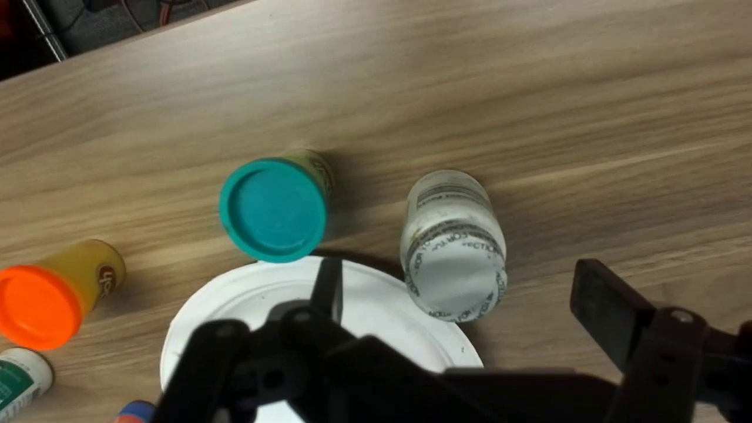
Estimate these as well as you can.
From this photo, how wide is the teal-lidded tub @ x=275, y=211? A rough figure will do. 2 in
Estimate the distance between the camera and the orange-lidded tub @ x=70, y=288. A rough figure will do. 9 in
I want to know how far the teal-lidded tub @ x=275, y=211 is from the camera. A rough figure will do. 8 in
